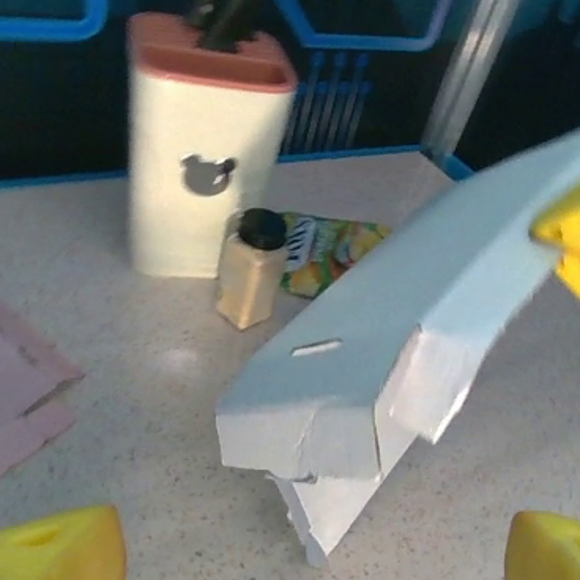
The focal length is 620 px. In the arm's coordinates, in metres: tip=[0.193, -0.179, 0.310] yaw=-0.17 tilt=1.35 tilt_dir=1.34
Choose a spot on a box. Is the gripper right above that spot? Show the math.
Box: pixel (432, 311)
Where the gripper would land: below the picture
Gap right in the picture: about 0.056 m
Gap up in the picture: about 0.125 m
Picture right, in the arm's axes = (cos(yaw), sin(yaw)) = (cos(-0.17), sin(-0.17)) = (0.986, -0.169)
Picture up, in the arm's axes = (-sin(yaw), cos(yaw)) = (0.169, 0.986)
Move = gap right * picture right + gap up * picture up = 0.056 * (0.986, -0.169) + 0.125 * (0.169, 0.986) = (0.076, 0.114) m
Goal = tip + move = (0.193, -0.179) + (0.076, 0.114) = (0.269, -0.065) m
Distance to move = sqrt(0.076^2 + 0.114^2) = 0.137 m
Lined up (within 0.02 m)? 0.137 >= 0.02, so no
